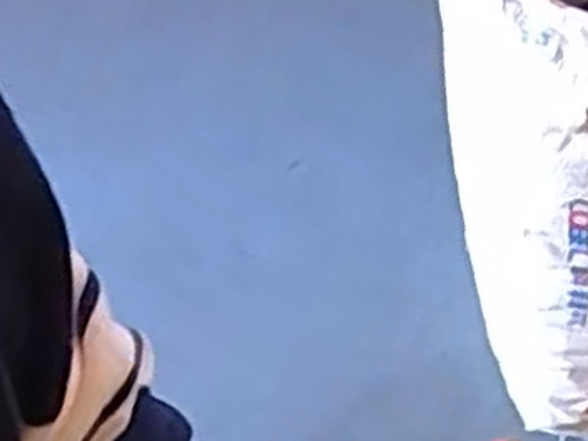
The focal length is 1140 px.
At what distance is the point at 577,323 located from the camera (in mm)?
1522

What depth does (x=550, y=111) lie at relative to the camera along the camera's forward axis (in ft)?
4.36

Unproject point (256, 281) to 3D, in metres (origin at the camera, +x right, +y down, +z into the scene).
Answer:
(-0.063, 0.107, 2.036)

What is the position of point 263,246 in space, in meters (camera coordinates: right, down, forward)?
(-0.051, 0.046, 2.043)

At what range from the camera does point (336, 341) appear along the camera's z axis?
1941 mm

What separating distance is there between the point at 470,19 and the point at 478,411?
0.63 meters

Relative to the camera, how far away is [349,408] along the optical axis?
1890mm

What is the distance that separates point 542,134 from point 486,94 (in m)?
0.10

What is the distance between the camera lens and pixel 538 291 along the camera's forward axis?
5.050 ft

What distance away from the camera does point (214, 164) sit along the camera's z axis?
2227 millimetres

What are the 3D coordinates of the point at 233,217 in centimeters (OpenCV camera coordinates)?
(-10.6, -0.5, 209.0)

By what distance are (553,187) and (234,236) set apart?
799 millimetres

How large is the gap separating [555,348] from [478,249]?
6.93 inches

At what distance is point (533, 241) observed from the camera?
148.5cm

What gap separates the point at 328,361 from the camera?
6.384 feet

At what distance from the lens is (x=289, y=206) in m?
2.03
